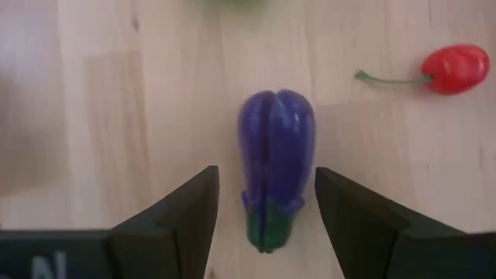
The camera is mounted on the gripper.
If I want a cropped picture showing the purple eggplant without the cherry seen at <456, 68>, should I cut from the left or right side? Right.
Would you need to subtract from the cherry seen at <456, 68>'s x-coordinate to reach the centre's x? Yes.
